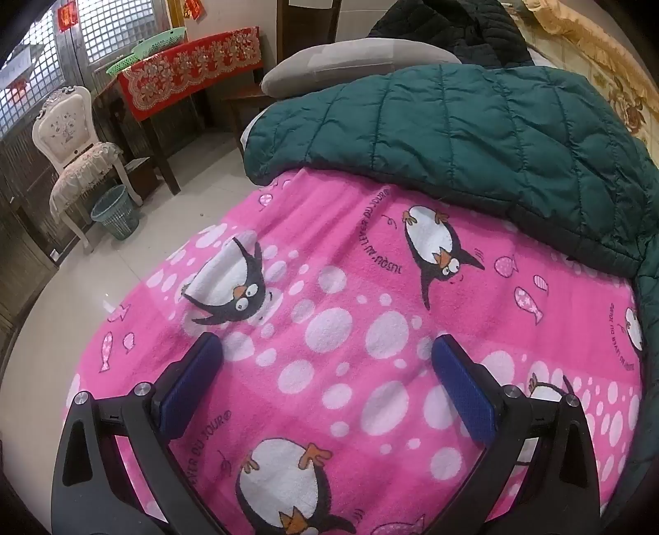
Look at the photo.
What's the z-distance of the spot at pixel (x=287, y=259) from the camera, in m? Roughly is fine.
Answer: 0.12 m
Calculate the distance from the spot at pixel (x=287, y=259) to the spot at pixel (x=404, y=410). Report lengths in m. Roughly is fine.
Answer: 0.08 m
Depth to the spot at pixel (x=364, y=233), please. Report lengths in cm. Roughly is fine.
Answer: 12 cm
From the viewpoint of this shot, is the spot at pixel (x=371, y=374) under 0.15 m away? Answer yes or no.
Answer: yes
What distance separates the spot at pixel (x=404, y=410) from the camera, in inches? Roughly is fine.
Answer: 3 in
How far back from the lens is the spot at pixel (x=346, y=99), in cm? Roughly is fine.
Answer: 16 cm
